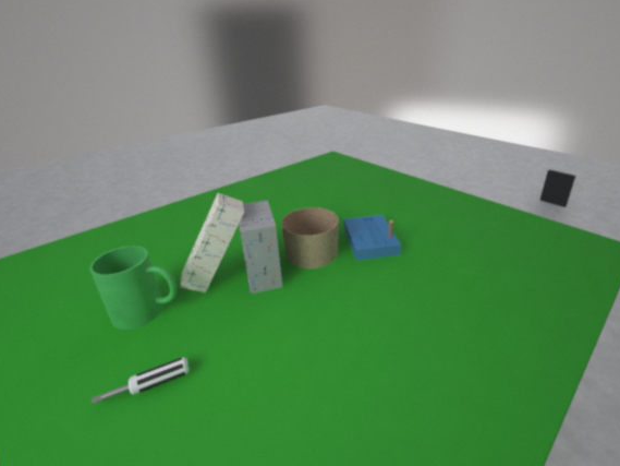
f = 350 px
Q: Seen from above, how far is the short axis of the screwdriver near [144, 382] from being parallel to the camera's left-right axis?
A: about 69 deg
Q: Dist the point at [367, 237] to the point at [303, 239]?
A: about 15.1 cm
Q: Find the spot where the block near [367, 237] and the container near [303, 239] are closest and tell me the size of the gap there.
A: about 3.0 cm
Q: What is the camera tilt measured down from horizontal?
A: about 31 deg
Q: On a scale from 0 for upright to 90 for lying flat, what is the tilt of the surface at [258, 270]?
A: about 0 deg
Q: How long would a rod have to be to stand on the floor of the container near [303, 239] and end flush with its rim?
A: about 7.2 cm
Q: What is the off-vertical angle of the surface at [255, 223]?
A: about 89 deg
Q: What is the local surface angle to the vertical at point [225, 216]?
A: about 0 deg
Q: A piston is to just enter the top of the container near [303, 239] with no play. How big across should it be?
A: about 10.9 cm
